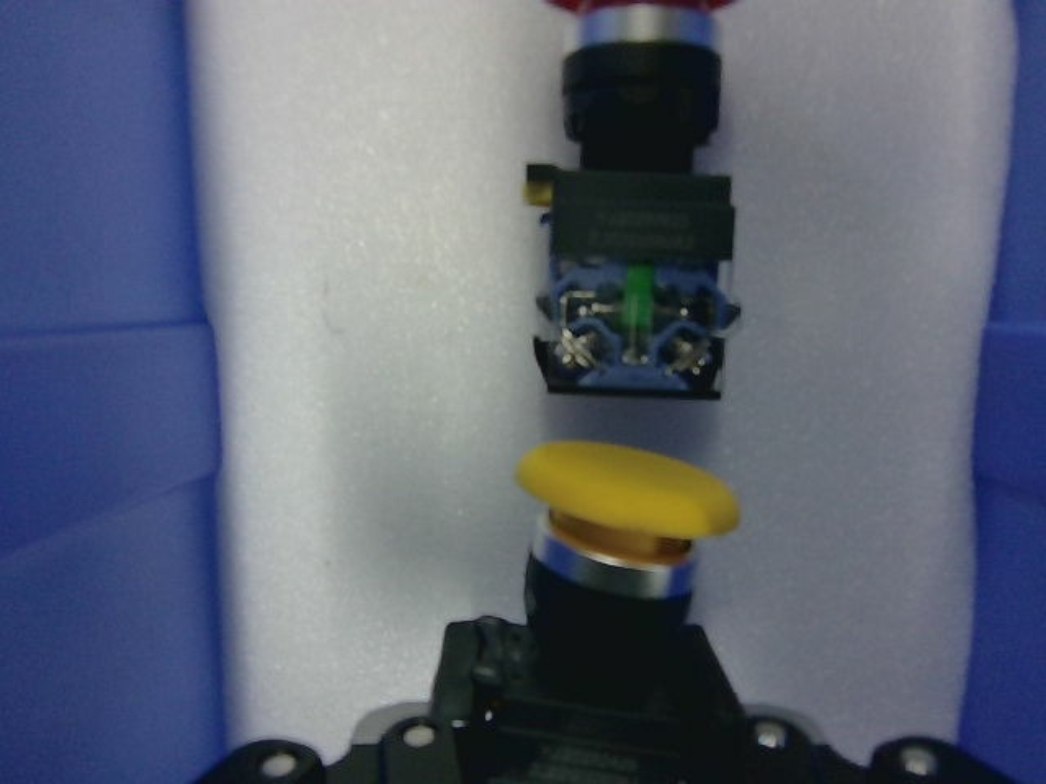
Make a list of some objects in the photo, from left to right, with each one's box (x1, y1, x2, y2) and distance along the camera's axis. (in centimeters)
1. blue plastic bin: [0, 0, 222, 784], 13.5 cm
2. white foam sheet: [191, 0, 1015, 760], 16.6 cm

